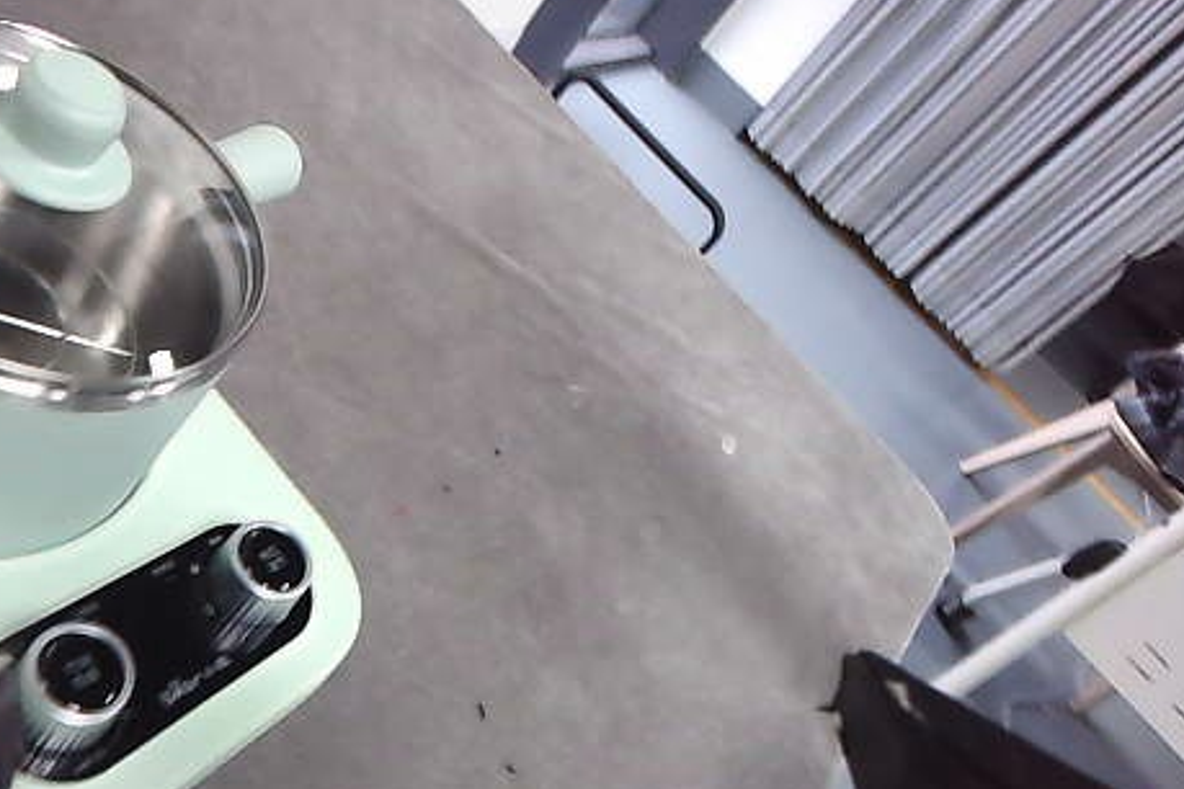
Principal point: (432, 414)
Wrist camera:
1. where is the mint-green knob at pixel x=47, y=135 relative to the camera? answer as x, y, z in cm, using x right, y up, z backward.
(-10.8, 7.8, -33.0)
